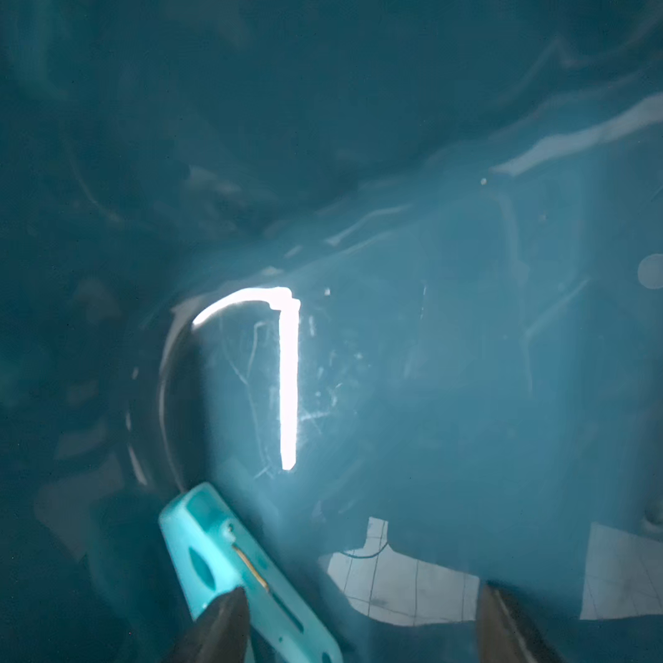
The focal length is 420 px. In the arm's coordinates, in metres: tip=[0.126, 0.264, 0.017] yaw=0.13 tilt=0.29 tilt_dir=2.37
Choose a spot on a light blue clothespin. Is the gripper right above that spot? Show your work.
Light blue clothespin: at (218, 557)
Spot straight below the gripper: (370, 599)
Error right in the image ~ -0.034 m
Error up in the image ~ 0.012 m
Image right, in the arm's axes = (cos(yaw), sin(yaw)) = (cos(0.13), sin(0.13)) = (0.992, 0.130)
Image up, in the arm's axes = (-sin(yaw), cos(yaw)) = (-0.130, 0.992)
Move = error right * image right + error up * image up = -0.034 * (0.992, 0.130) + 0.012 * (-0.130, 0.992) = (-0.035, 0.007) m
New position = tip + move = (0.126, 0.264) + (-0.035, 0.007) = (0.091, 0.271) m
Distance to move = sqrt((-0.035)**2 + 0.007**2) = 0.036 m
Lined up (within 0.02 m)? 0.036 >= 0.02, so no
